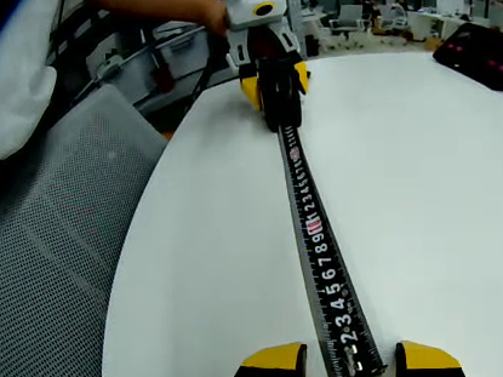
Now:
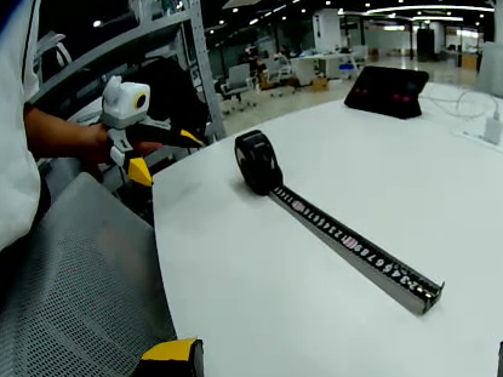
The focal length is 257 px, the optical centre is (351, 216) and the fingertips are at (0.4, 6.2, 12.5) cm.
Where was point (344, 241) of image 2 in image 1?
[309, 221]
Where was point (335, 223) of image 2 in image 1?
[313, 191]
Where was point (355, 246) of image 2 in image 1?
[316, 234]
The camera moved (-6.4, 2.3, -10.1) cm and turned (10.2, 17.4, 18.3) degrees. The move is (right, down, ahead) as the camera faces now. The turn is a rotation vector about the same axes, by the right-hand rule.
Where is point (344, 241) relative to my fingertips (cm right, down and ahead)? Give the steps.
Match in image 1: (309, 221)
Lens distortion: small
Without the rotation = (309, 221) rotated by (-10.2, -17.4, -18.3) degrees = (233, 298)
Disparity in x = 233 − 344 = -111 px
Pixels from centre = 233 − 351 = -118 px
Depth = (focal length × move right − pixels from centre × move ahead) / disparity = (257 × (-6.4) − (-118) × (-10.1)) / (-111) = (-1644.8 − 1191.8) / (-111) = -2836.6 / (-111) = 25.6 cm
Right of the camera ≈ -0.6 cm
Down from the camera ≈ 2.6 cm
Offset = (right, down, depth) − fingertips = (-0.6, 2.6, 25.6) − (0.4, 6.2, 12.5) = (-1.0, -3.6, 13.1) cm
Between the fingers? no
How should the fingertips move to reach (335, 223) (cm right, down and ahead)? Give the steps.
Match in image 1: (313, 191)
Lens distortion: small
Without the rotation = (313, 191) rotated by (-10.2, -17.4, -18.3) degrees = (229, 264)
Disparity in x = 229 − 335 = -106 px
Pixels from centre = 229 − 351 = -122 px
Depth = (focal length × move right − pixels from centre × move ahead) / disparity = (257 × (-6.4) − (-122) × (-10.1)) / (-106) = (-1644.8 − 1232.2) / (-106) = -2877 / (-106) = 27.1 cm
Right of the camera = (x − centre x) × depth / focal length = (335 − 351) × 27.1 / 257 = -1.7 cm
Down from the camera = (y − centre y) × depth / focal length = (223 − 216) × 27.1 / 257 = 0.7 cm
Offset = (right, down, depth) − fingertips = (-1.7, 0.7, 27.1) − (0.4, 6.2, 12.5) = (-2.1, -5.5, 14.6) cm
Between the fingers? no
